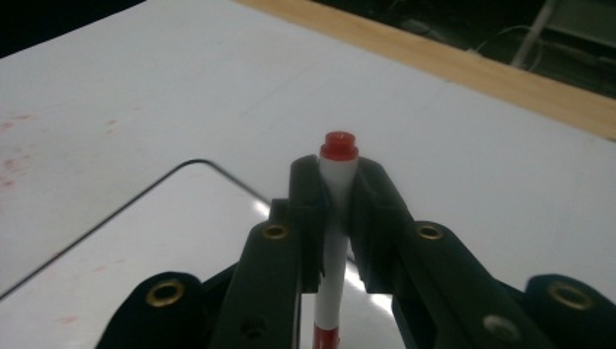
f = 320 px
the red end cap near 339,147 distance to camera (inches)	3.8
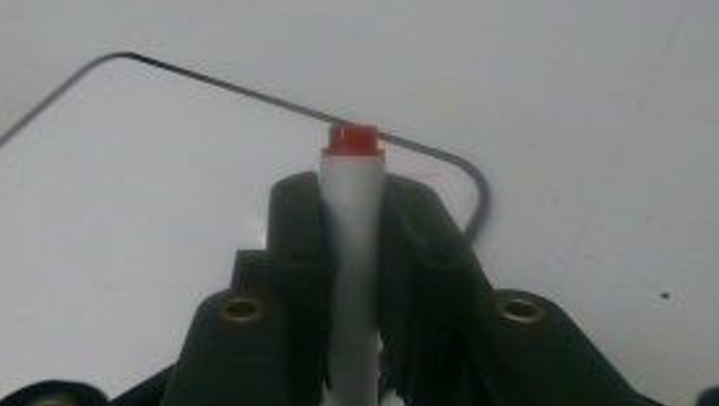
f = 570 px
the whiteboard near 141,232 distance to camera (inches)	7.8
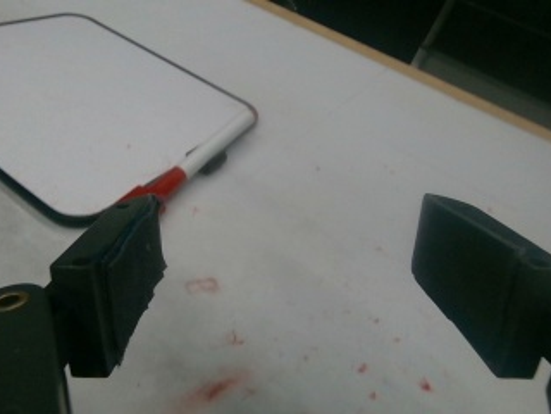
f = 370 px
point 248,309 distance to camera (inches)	6.3
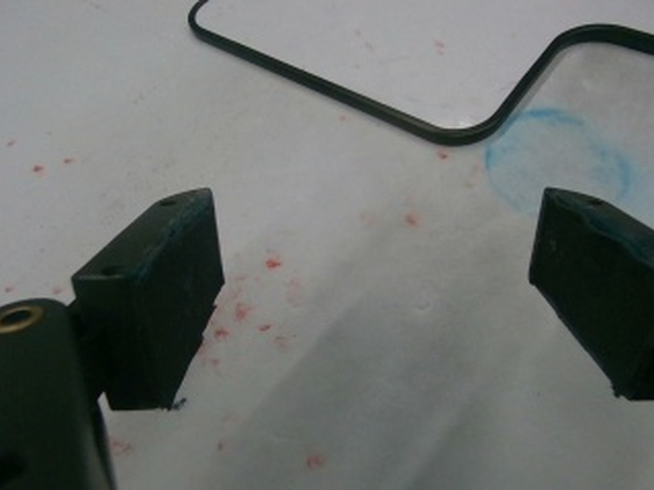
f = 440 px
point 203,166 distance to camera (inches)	6.5
